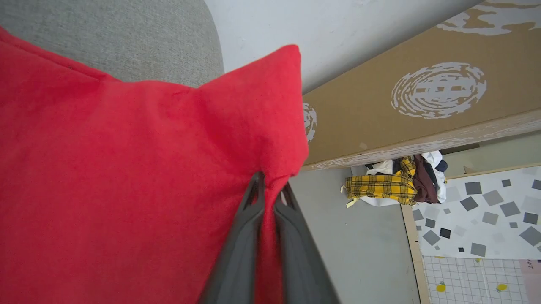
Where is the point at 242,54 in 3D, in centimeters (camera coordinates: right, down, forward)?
(-7.7, -27.9, 60.2)

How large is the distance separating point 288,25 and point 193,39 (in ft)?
1.119

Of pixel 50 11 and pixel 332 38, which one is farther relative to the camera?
pixel 332 38

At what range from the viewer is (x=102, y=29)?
18.4 centimetres

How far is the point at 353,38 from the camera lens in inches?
23.65

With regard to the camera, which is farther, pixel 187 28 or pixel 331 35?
pixel 331 35

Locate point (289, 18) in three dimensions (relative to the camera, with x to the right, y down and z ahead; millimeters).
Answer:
(48, -321, 501)

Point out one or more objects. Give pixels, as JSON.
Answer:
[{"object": "brown printed cardboard box", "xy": [422, 110]}, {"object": "floor", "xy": [363, 253]}, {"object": "grey-squared mat", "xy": [477, 210]}, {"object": "red shirt", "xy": [127, 168]}]

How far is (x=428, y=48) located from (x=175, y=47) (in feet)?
1.527

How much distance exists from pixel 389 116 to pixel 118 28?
0.471m

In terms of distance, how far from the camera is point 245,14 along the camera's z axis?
470mm

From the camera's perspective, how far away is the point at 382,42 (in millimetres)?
635

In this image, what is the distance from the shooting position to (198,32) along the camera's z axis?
27.6 centimetres

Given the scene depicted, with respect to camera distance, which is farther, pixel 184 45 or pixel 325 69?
pixel 325 69

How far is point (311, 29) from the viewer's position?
54.3cm

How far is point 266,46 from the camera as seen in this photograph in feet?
1.900

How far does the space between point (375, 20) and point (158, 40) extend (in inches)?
22.04

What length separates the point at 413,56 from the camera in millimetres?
425
